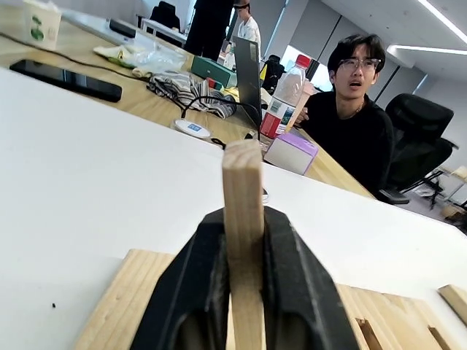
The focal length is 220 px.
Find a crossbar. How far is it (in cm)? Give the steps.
Position in the image: (242, 170)
Edge pixels: (225, 245), (262, 244)
Span in pixels = sqrt((262 - 225)**2 + (245 - 244)**2) = 37 px
Actual span ~ 1.1 cm
Distance from the camera = focal length * actual span / span in pixels = 220 * 1.1 / 37 = 6.5 cm
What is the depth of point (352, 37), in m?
0.863
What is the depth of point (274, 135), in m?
0.612
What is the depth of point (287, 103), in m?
0.574
